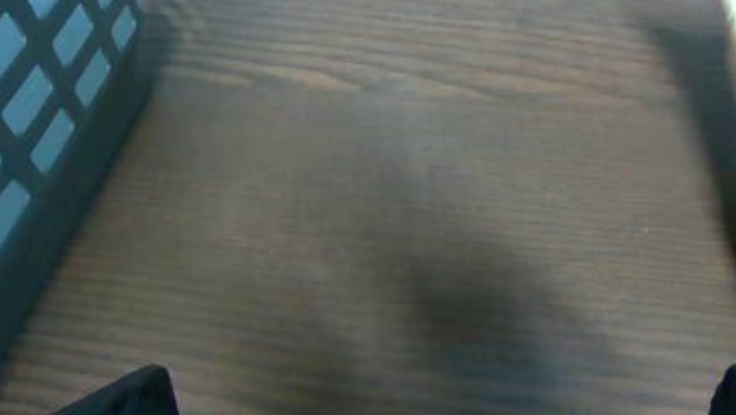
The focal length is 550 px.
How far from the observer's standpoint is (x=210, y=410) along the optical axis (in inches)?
8.45

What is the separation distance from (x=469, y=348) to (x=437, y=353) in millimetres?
13

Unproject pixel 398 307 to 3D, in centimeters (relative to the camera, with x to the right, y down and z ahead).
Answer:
(1.4, 4.2, 23.3)

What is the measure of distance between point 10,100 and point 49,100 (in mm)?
20

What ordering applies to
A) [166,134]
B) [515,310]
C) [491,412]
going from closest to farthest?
[491,412]
[515,310]
[166,134]

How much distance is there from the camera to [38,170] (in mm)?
228

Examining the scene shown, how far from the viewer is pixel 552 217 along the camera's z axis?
254mm

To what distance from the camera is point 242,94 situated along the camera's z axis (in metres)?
0.309

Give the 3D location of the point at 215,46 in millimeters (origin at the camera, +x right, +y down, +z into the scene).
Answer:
(-88, -94, 333)

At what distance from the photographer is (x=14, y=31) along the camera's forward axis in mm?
202

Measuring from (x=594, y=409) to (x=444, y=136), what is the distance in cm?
14.9

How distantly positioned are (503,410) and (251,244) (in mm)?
130

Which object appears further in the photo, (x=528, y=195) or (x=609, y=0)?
(x=609, y=0)

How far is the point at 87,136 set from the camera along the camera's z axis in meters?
0.259

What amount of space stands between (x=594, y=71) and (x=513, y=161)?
88 millimetres

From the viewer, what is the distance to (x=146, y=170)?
11.10 inches

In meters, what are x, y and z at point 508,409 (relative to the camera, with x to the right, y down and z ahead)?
(0.054, 0.078, 0.206)

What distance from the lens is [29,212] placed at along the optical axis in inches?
8.96

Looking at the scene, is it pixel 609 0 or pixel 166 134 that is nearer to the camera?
pixel 166 134

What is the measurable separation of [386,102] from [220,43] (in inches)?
4.28

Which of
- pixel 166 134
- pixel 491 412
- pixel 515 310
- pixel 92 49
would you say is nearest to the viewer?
pixel 491 412

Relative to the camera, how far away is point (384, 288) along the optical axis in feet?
0.782

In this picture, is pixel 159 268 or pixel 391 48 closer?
pixel 159 268
